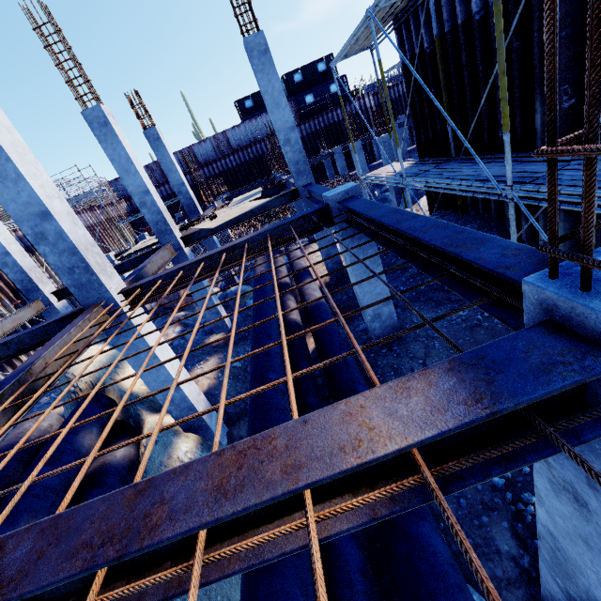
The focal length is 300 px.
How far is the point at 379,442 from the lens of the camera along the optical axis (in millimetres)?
1149

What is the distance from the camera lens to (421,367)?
5820 millimetres

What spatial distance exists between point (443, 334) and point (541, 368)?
0.53 meters

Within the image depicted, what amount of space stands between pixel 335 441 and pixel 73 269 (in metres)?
6.00

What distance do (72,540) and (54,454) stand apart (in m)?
6.46

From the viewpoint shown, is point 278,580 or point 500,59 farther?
point 500,59

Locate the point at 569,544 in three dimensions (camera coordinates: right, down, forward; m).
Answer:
(1.79, 1.62, 2.00)

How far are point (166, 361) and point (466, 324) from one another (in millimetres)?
5858

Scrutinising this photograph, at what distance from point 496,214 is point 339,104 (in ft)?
102

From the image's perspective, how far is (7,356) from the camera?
6.14m

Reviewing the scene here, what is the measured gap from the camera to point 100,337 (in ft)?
50.0

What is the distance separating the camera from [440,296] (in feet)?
25.8

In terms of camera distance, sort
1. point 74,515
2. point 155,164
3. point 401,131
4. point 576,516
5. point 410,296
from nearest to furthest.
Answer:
point 74,515, point 576,516, point 410,296, point 401,131, point 155,164

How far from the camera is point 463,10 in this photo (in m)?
6.57

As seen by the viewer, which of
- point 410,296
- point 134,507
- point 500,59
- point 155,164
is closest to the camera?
point 134,507

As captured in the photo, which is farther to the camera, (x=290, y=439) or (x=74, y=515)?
(x=74, y=515)

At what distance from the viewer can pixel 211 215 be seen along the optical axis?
423 inches

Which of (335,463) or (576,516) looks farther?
(576,516)

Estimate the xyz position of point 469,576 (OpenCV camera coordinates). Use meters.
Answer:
(1.88, 3.07, 3.35)

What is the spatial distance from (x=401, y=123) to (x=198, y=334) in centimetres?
2143

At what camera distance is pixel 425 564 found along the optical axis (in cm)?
285

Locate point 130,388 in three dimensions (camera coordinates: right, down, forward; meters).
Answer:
(-1.42, 0.74, 2.52)

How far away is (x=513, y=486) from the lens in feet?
12.4
